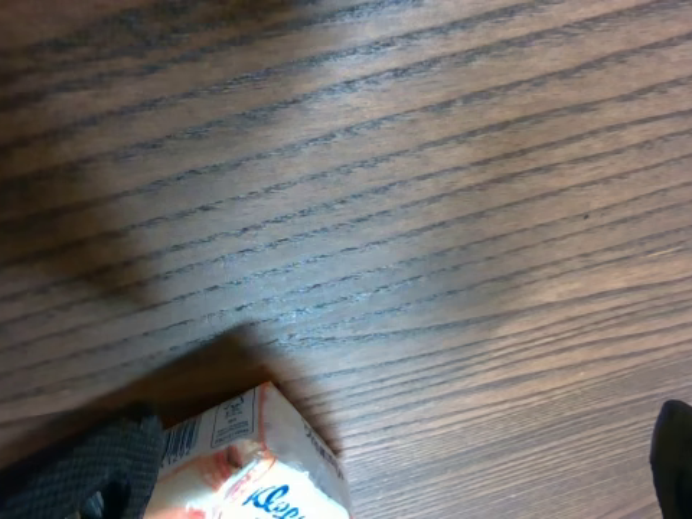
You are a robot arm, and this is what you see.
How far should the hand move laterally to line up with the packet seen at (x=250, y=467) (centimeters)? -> 3.4 cm left
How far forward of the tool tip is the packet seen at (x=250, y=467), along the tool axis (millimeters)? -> 5 mm
